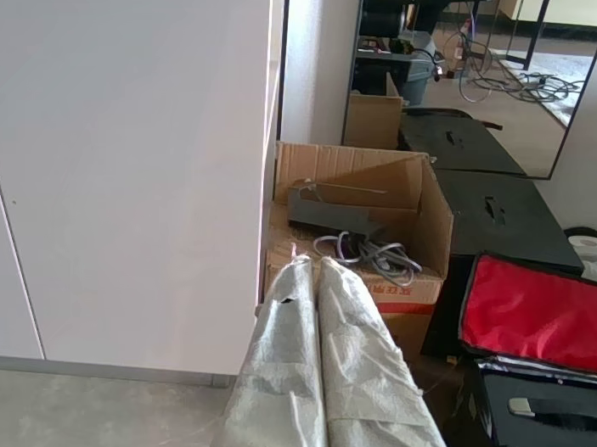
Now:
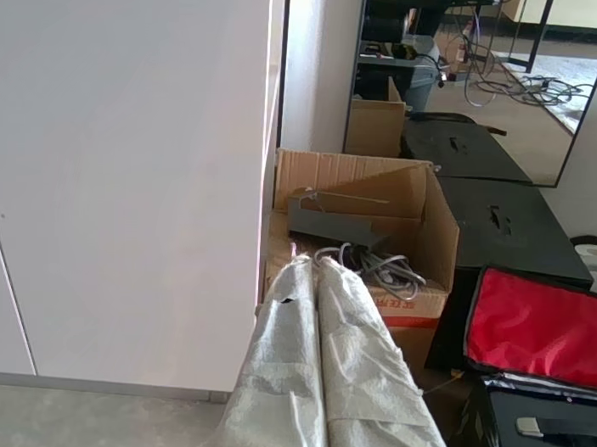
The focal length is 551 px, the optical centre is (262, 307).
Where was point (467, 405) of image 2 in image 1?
[461, 388]
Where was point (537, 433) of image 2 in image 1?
[529, 412]
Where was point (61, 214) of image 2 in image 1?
[70, 200]
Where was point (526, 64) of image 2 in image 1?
[523, 62]
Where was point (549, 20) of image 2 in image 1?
[546, 18]
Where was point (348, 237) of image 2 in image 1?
[346, 226]
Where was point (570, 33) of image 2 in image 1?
[561, 30]
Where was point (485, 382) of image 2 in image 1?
[479, 365]
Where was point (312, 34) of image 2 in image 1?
[312, 30]
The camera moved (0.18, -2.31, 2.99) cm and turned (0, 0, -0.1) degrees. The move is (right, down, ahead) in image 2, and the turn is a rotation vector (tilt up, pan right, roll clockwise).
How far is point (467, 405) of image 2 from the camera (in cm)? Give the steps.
Same point in image 1: (461, 388)
Lens distortion: small
Without the rotation = (461, 388) rotated by (0, 0, 0.1) degrees = (461, 388)
Disparity in y = 388 - 405 = -17 px
Pixels from centre = 388 - 307 = 81 px
Depth = (focal length * move down - pixels from centre * move ahead) / disparity = (551 * (-2.31) - 81 * 2.99) / (-17) = (-1272.81 - 242.19) / (-17) = -1515 / (-17) = 89.1 cm
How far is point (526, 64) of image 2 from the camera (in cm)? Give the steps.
Same point in image 1: (523, 62)
Lens distortion: small
Without the rotation = (523, 62) rotated by (0, 0, 0.1) degrees = (523, 62)
Disparity in x = 523 - 526 = -3 px, too small to triangulate
Depth: about 110.5 cm
